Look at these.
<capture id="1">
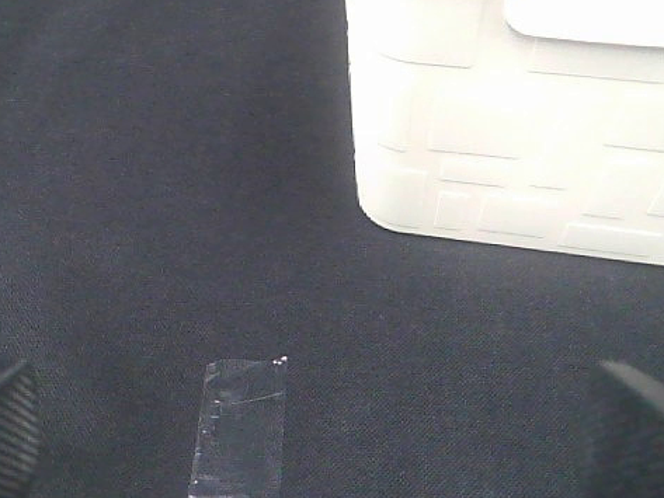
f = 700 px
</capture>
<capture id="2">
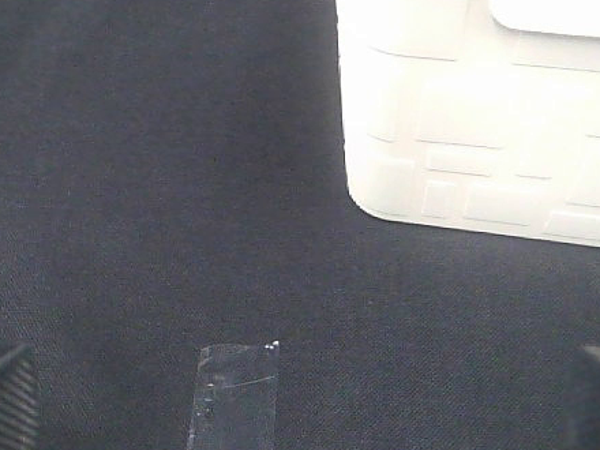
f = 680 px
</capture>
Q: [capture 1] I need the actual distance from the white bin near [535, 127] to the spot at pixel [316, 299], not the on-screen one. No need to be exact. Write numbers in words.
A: sixteen centimetres
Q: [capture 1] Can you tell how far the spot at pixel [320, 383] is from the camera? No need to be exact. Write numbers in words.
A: thirty-eight centimetres
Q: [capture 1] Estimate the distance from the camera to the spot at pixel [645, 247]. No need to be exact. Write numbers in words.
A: forty-one centimetres
